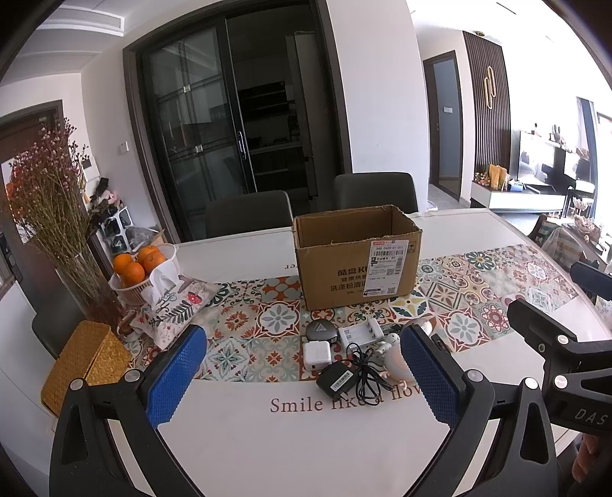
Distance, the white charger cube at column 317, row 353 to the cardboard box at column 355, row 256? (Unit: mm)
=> Best guess: 183 mm.
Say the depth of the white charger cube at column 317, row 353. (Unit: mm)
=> I'd say 369 mm.
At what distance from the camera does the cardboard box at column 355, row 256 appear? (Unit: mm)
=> Looks like 418 mm.
